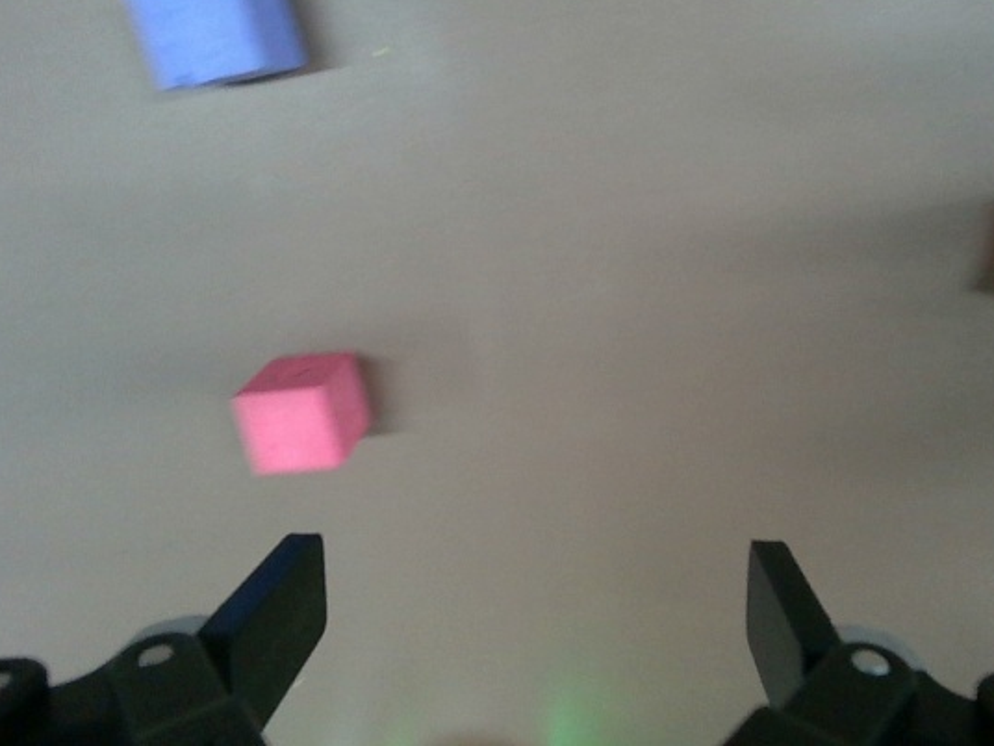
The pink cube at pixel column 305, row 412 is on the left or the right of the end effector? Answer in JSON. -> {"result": "left"}
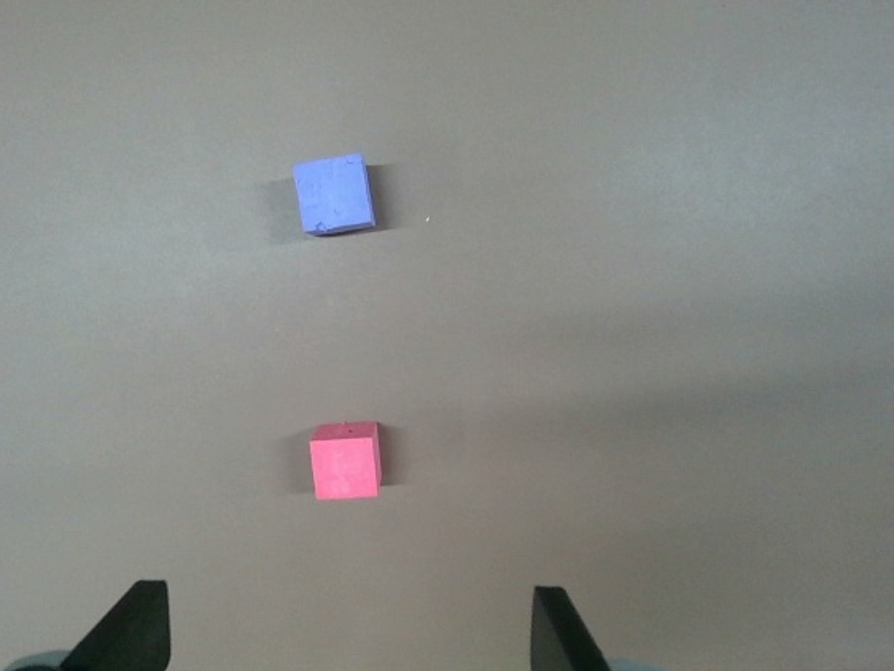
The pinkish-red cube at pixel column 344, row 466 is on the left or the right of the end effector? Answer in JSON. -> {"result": "left"}
